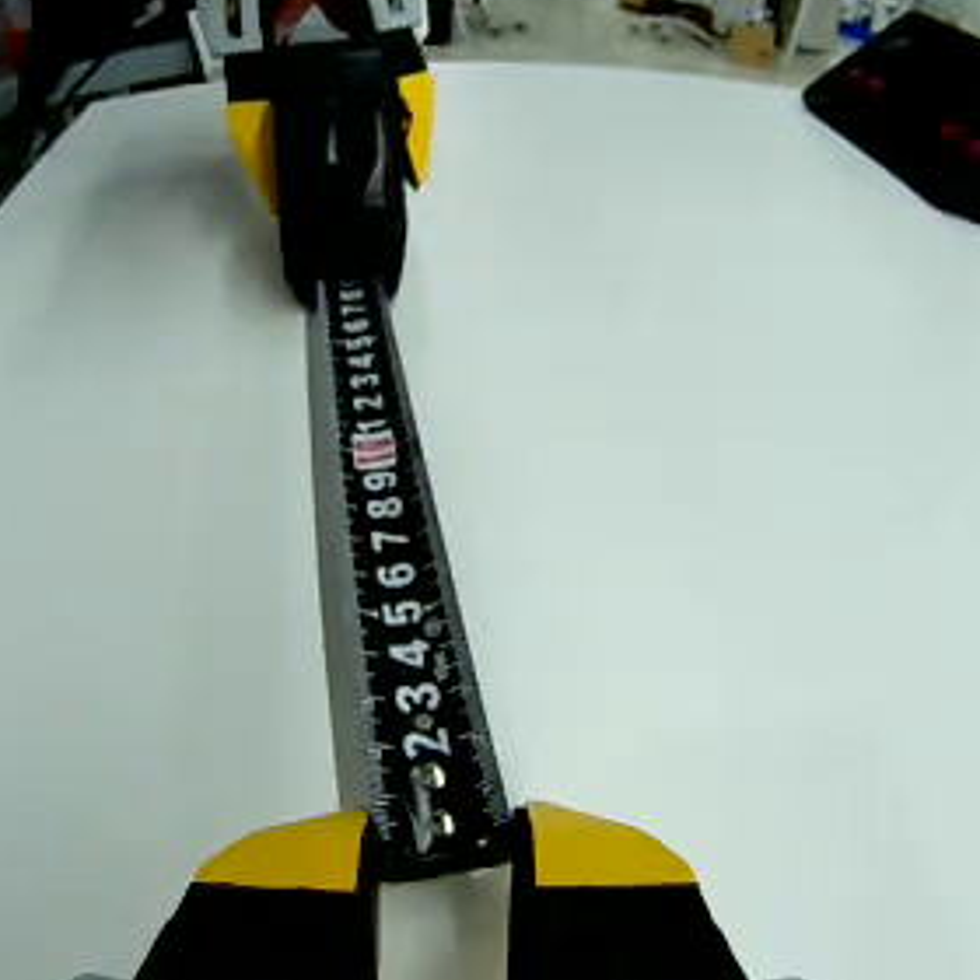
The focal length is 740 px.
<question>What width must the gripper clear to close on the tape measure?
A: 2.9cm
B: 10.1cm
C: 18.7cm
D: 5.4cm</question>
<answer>A: 2.9cm</answer>
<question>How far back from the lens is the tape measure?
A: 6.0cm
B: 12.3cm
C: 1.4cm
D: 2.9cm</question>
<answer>B: 12.3cm</answer>
